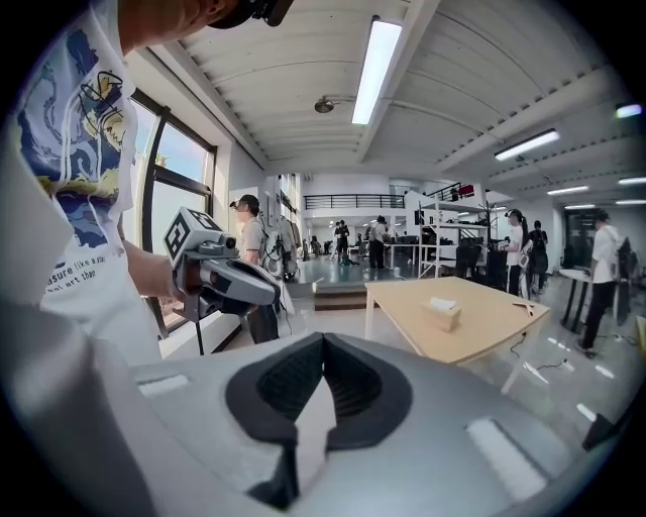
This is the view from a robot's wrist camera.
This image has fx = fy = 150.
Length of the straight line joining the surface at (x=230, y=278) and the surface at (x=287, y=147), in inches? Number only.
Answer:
117.2
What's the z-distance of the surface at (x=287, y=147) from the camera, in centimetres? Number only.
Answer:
233.3
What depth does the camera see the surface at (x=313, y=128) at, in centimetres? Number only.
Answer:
187.6
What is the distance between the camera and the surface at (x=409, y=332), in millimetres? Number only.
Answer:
555
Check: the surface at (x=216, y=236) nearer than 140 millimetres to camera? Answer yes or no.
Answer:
no
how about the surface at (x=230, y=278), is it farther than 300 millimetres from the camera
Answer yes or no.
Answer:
no
